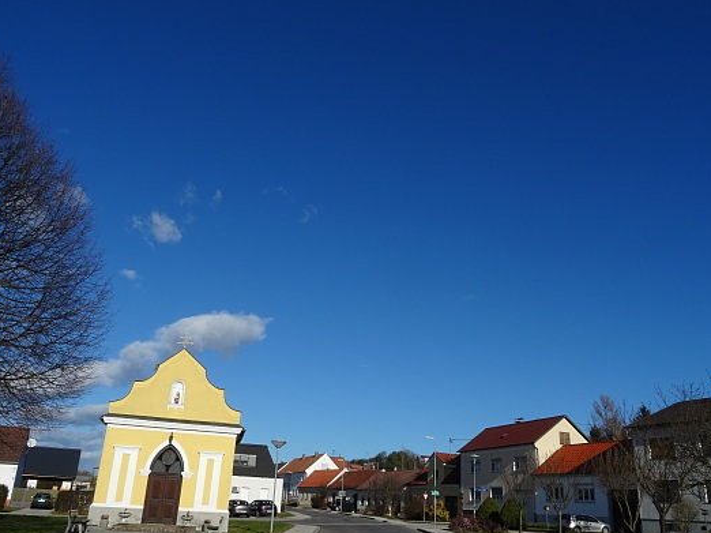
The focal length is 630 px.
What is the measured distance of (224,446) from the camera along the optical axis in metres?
31.7

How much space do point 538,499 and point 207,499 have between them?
33.7 metres

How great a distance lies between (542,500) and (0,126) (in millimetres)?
50763

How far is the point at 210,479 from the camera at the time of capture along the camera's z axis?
3096 centimetres

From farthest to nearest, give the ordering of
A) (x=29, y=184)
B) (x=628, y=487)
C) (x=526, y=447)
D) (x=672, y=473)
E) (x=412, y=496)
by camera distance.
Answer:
1. (x=412, y=496)
2. (x=526, y=447)
3. (x=628, y=487)
4. (x=672, y=473)
5. (x=29, y=184)

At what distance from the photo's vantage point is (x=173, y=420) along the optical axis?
31.3 metres

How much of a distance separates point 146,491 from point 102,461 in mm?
2559

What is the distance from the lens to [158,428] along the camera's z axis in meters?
31.0

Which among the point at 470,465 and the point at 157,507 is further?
the point at 470,465

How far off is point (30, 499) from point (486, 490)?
143 feet

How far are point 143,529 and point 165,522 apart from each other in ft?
5.02

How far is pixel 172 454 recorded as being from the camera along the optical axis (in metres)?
31.1

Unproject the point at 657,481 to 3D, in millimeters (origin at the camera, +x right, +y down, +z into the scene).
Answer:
(12588, 8985, 25957)

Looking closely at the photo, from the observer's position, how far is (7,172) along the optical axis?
16.1m

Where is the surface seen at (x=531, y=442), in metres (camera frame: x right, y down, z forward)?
(16.39, 16.34, 57.95)

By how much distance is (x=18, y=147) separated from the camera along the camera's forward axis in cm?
1620

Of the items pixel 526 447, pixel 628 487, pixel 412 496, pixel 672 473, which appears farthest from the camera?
pixel 412 496

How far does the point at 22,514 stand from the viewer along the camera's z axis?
39.0 metres

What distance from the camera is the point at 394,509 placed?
72.3 metres

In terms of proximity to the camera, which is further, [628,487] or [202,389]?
[628,487]

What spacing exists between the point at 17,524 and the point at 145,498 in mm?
5852

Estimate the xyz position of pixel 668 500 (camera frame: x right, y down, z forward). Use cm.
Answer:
(1268, 951, 2521)

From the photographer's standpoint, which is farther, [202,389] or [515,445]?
[515,445]
